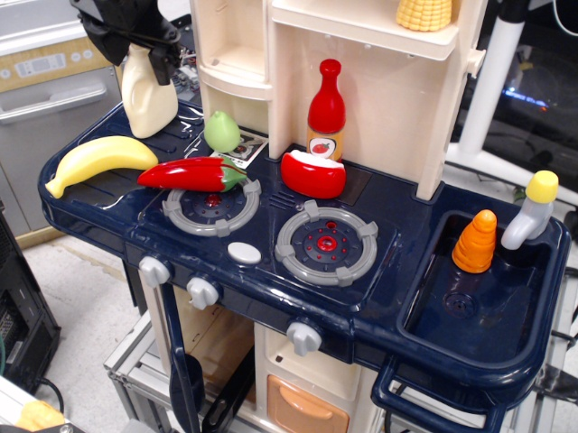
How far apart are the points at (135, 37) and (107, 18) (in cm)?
2.9
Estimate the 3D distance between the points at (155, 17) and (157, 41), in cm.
1.9
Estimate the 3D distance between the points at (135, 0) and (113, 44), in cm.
7.8
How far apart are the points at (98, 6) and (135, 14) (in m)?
0.03
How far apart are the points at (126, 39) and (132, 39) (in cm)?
0.8
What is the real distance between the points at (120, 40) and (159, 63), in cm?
6.9
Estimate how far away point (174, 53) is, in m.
0.45
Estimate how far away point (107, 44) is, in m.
0.48
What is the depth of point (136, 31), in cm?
44.0
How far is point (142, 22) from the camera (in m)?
0.44
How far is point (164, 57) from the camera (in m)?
0.45
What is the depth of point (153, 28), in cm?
44.1
